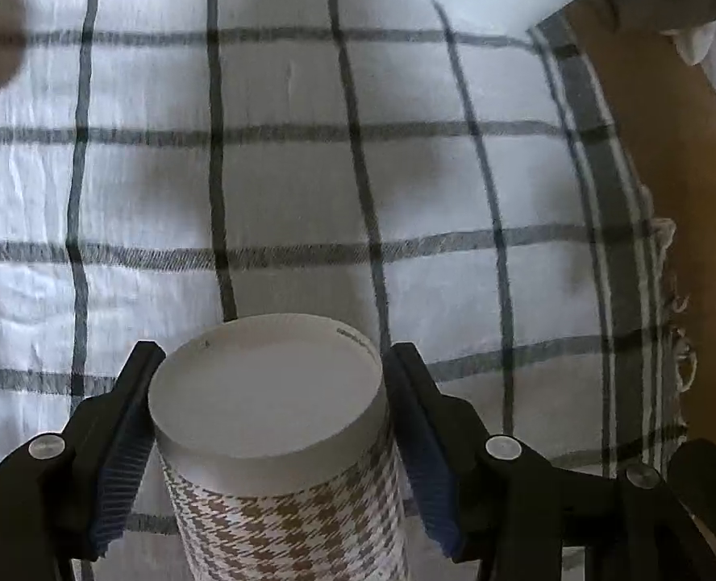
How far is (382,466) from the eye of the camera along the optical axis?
0.093 meters

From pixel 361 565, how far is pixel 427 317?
0.127m

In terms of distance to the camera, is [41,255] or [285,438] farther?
[41,255]

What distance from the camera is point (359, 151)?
0.682 ft

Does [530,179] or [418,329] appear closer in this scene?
[418,329]

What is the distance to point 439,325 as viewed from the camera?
0.673ft

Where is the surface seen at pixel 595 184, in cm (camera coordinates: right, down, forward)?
(12.9, -5.2, 23.9)

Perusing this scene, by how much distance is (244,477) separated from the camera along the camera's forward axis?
3.12 inches

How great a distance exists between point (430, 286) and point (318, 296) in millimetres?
48

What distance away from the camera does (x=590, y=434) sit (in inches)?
8.55

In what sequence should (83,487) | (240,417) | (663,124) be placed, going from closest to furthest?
(83,487), (240,417), (663,124)

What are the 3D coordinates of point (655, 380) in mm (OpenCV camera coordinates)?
(162, 53, 230)

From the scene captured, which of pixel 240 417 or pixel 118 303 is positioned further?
pixel 118 303

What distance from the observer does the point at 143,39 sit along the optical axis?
0.624 ft

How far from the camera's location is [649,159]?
0.877 feet

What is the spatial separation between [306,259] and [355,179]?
41 mm

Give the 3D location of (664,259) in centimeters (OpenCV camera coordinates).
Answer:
(17.7, -1.2, 24.5)

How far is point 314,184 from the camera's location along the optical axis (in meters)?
0.200

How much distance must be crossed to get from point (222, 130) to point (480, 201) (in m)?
0.119

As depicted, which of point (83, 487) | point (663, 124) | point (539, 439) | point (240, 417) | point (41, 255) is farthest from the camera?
point (663, 124)

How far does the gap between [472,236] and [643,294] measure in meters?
0.108

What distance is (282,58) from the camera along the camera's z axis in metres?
0.206

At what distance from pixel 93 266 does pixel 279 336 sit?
0.360ft
